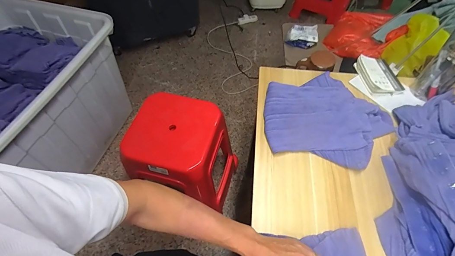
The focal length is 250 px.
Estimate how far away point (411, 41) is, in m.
0.86
